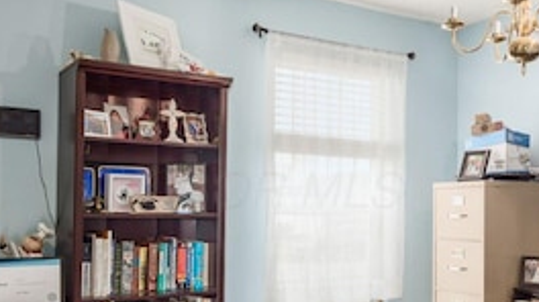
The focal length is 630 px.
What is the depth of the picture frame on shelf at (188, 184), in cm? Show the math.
Edges: (185, 163), (185, 212)
Physical size: about 25.9 cm
Apparent size = 212 - 163 = 49 px
Depth = focal length * physical size / apparent size = 630 * 25.9 / 49 = 333.0 cm
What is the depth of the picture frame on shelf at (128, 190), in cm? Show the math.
Edges: (100, 186), (151, 186)
Physical size: about 24.9 cm
Apparent size = 151 - 100 = 51 px
Depth = focal length * physical size / apparent size = 630 * 24.9 / 51 = 307.6 cm
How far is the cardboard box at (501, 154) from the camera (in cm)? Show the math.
Edges: (465, 149), (530, 149)
Physical size: about 39.5 cm
Apparent size = 530 - 465 = 65 px
Depth = focal length * physical size / apparent size = 630 * 39.5 / 65 = 382.8 cm
